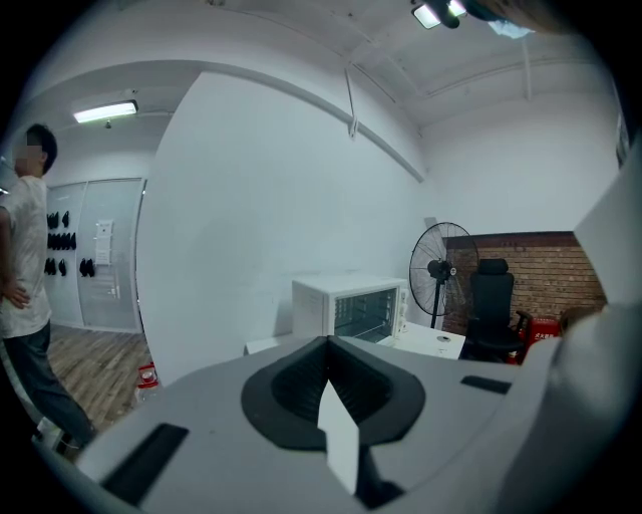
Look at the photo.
Prompt: Work out how much farther pixel (428, 195) lies from the camera than pixel (368, 198) does. Measure in inches. Leave out the unit.
Response: 23.9

Prompt: Is pixel (236, 363) set back farther from the camera than pixel (203, 257)? (yes/no)
Response: No.

Prompt: Where along the depth axis is pixel (394, 127), counting from the camera? Measure in inches. Leave out the unit.
Response: 46.8

Prompt: Estimate the camera's range to pixel (339, 197). Measure in inches. Leave out the unit.
Response: 33.0

Prompt: Judging from the image, how far is pixel (412, 255) from pixel (428, 195)? Measure in inches. Leave out the unit.
Response: 46.4

